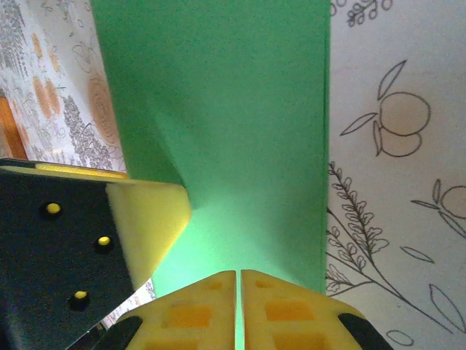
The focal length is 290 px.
Gripper needs to go left or right to reach the paper at column 397, row 232?
right

How far is the fingertip position from the green sheet at column 219, row 82, in centimeters? No need to be exact. Number only.
7

Self-check: in my camera frame, up or down to aim at the paper at column 397, row 232?
up

